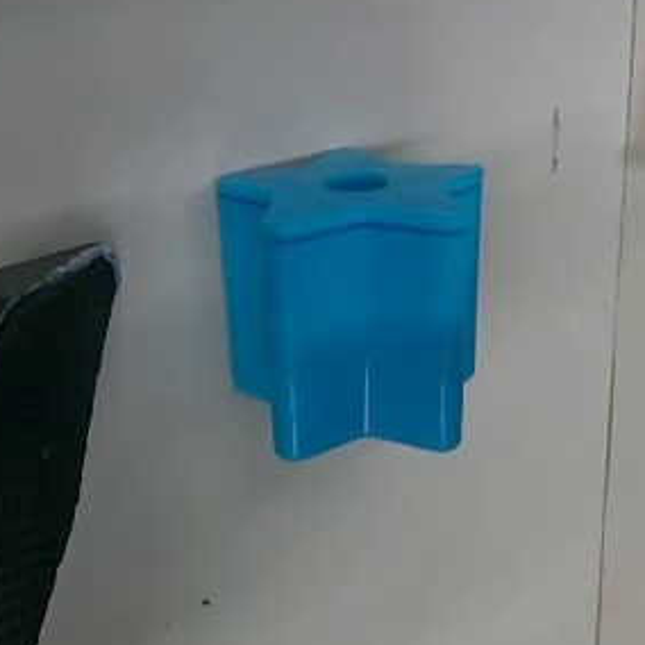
> Give your best guess for how wide the small blue star-shaped plastic block is.
(a) 1.9cm
(b) 3.2cm
(c) 0.7cm
(d) 1.1cm
(b) 3.2cm
